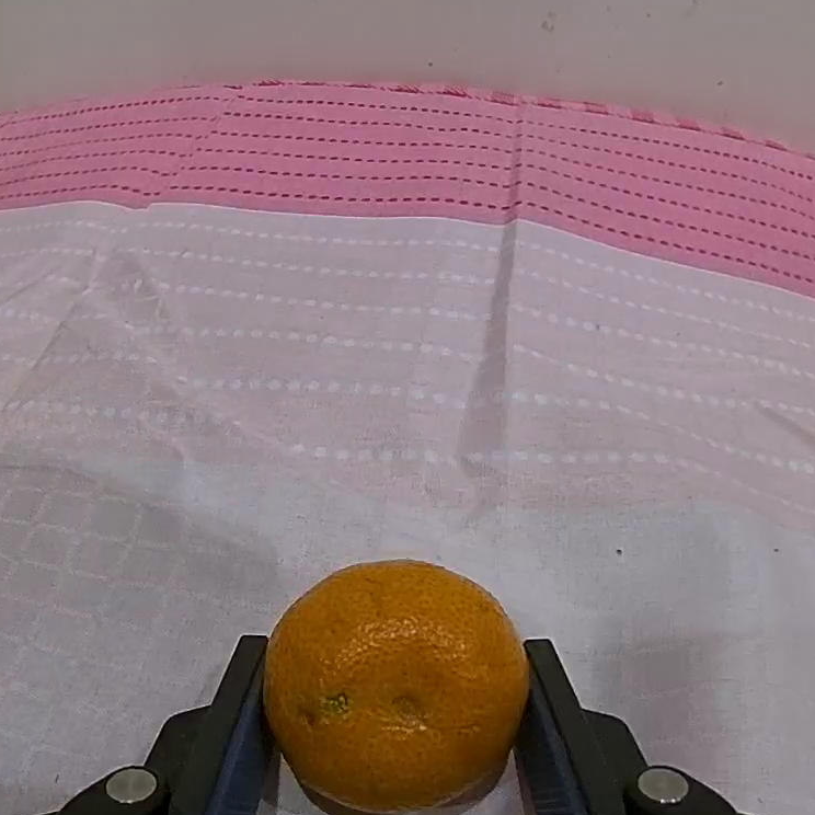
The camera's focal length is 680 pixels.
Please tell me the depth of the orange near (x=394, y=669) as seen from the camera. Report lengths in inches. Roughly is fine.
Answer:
Roughly 4 inches
